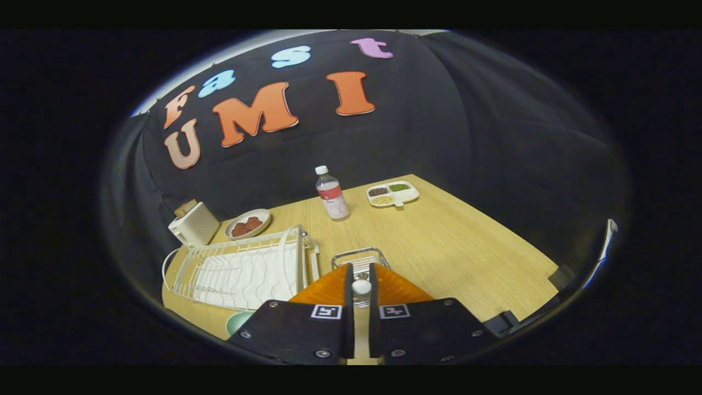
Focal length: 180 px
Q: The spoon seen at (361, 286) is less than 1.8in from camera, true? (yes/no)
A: No.
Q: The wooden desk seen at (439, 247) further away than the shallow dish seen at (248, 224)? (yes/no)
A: No.
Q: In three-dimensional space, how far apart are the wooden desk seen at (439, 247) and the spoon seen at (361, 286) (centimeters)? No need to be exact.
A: 29cm
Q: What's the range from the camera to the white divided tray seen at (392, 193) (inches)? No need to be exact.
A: About 22in.
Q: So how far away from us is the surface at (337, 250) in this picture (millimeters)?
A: Roughly 397mm from the viewpoint.
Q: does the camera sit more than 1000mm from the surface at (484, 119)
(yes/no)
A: No.
